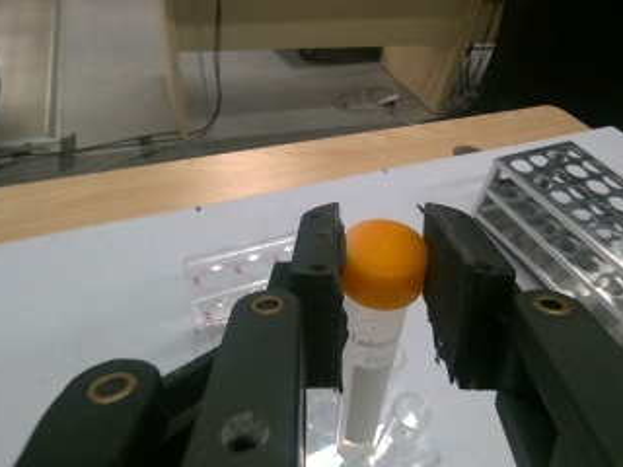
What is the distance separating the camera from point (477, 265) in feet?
0.25

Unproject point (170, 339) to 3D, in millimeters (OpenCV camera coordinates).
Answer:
(-96, 73, 296)

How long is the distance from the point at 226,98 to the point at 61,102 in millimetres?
654

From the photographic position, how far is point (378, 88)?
211.1 centimetres

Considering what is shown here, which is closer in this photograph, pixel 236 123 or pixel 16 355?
pixel 16 355

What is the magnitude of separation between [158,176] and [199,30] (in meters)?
1.13

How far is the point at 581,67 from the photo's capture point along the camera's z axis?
3.662 feet

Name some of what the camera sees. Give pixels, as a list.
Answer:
- orange-capped tube [380,292]

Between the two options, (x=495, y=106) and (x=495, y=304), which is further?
(x=495, y=106)

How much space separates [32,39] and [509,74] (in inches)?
87.06

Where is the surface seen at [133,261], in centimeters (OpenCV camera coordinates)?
(-14.0, 2.2, 34.1)

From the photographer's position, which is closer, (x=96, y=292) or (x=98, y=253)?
(x=96, y=292)

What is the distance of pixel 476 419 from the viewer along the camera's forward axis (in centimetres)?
27.1

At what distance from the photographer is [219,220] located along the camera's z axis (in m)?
0.38

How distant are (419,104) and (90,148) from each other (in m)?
1.44

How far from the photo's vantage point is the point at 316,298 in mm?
77

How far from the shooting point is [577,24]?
1.10m

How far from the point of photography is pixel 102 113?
1.74m
